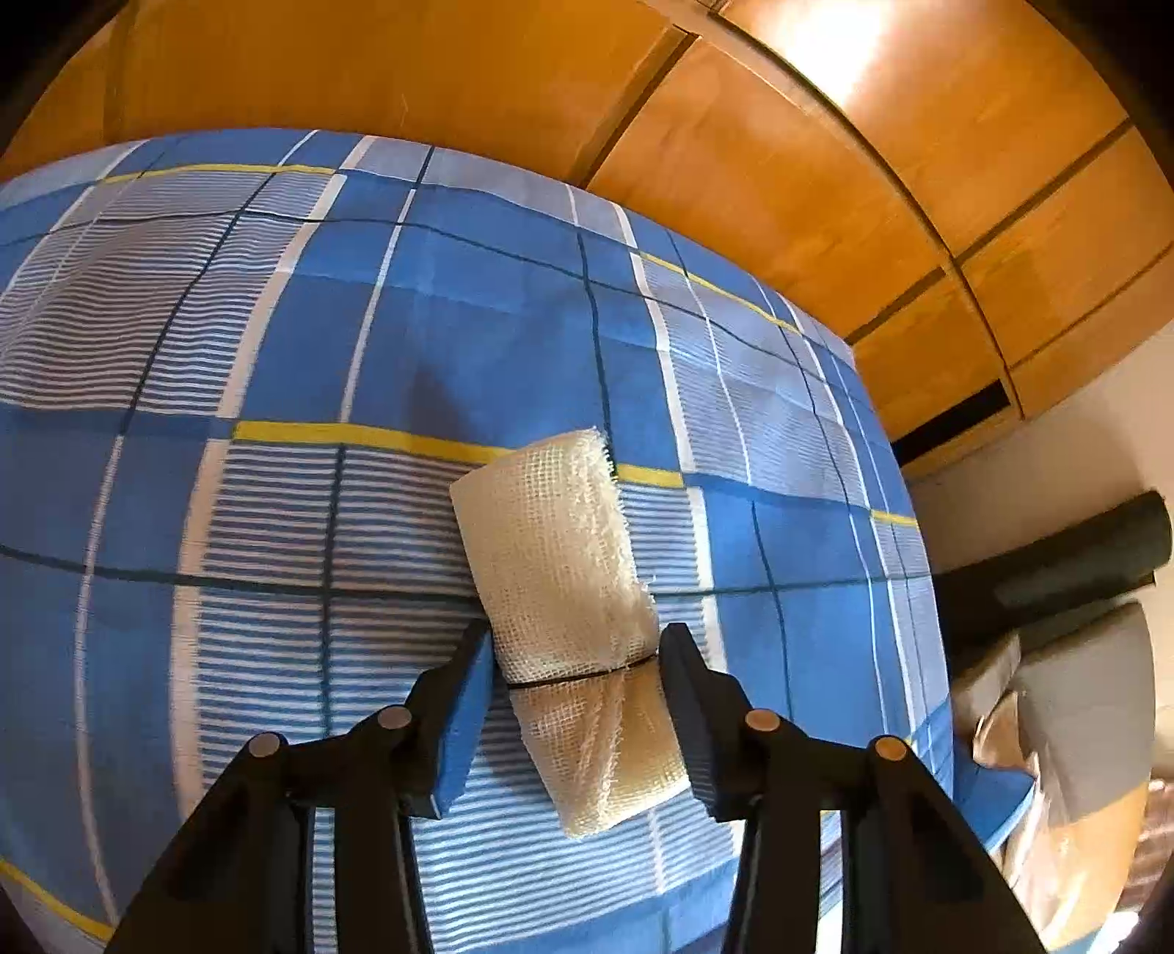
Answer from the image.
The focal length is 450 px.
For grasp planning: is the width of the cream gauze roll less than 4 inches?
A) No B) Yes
B) Yes
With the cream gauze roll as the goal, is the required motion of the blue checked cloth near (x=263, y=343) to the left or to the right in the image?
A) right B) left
A) right
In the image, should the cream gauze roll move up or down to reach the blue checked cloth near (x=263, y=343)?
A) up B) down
A) up
